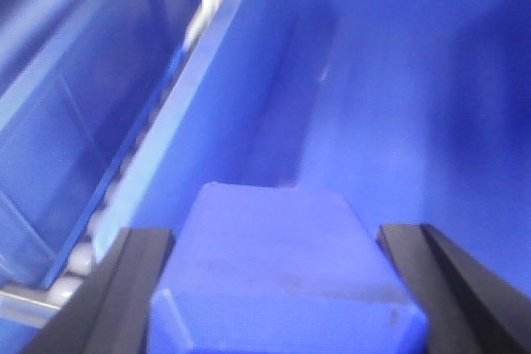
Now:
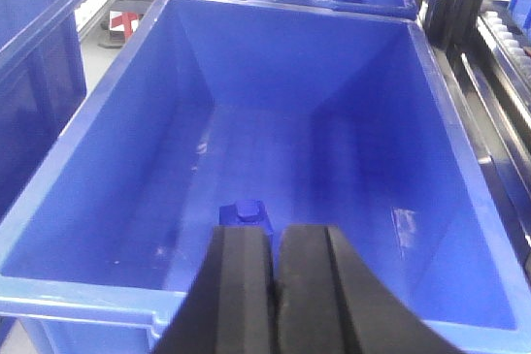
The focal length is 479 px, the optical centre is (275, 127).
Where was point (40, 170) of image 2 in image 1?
[162, 113]
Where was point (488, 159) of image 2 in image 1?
out of view
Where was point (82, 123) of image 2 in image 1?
[205, 56]
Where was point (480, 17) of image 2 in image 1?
out of view
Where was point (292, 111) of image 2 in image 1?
[429, 31]
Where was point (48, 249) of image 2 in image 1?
[171, 199]
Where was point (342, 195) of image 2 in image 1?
[487, 140]
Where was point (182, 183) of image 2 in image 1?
[302, 114]
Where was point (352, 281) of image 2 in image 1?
on the gripper
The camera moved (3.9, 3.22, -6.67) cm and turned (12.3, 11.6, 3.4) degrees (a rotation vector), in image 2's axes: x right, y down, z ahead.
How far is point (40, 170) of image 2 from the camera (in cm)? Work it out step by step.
Same point in image 1: (162, 113)
Lens distortion: small
Corrected for the turn = (162, 113) rotated by (-12.3, -11.6, -3.4) degrees = (52, 231)
Shift in y = 231 - 170 = 61 px
Pixels from centre = 231 - 127 = 104 px
Depth = (focal length × move down - pixels from centre × move ahead) / shift = (479 × 3.22 - 104 × (-6.67)) / 61 = (1542.38 - (-693.68)) / 61 = 2236.06 / 61 = 36.7 cm
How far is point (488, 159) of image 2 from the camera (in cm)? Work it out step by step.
Same point in image 1: out of view, so can't triangulate
Depth ≈ 67.7 cm
